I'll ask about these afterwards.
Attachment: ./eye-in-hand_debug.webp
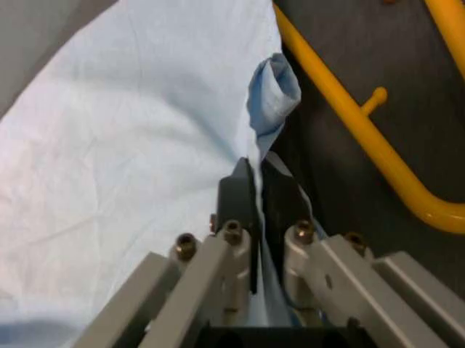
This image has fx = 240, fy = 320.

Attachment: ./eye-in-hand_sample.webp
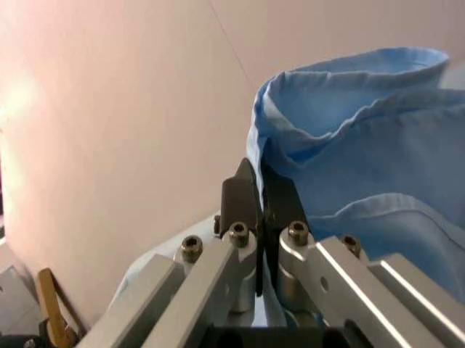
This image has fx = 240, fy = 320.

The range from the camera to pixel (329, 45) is 539mm.
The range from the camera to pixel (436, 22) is 434mm.
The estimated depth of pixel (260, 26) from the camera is 603mm.
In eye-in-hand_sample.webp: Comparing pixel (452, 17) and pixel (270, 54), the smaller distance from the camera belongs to pixel (452, 17).
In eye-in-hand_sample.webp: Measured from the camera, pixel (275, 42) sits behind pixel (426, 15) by 161mm.
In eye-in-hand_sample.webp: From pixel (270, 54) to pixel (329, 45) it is 146mm.
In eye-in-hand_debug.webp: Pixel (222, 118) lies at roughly 176mm from the camera.
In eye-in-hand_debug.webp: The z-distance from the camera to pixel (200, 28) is 186mm.
